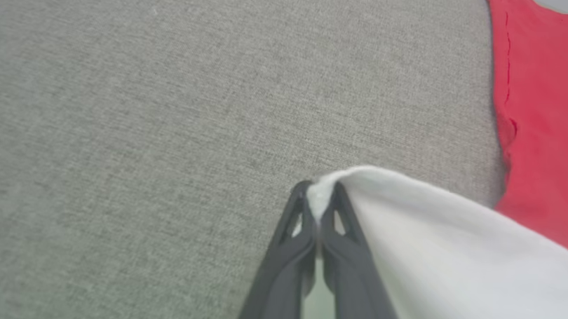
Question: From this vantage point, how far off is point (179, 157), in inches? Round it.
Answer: 6 in

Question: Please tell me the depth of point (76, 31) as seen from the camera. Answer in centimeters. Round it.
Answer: 18 cm

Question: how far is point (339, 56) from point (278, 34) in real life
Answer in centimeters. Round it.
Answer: 4 cm

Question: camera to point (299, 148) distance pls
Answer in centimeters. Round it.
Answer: 15 cm

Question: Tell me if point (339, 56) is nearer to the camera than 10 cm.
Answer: No

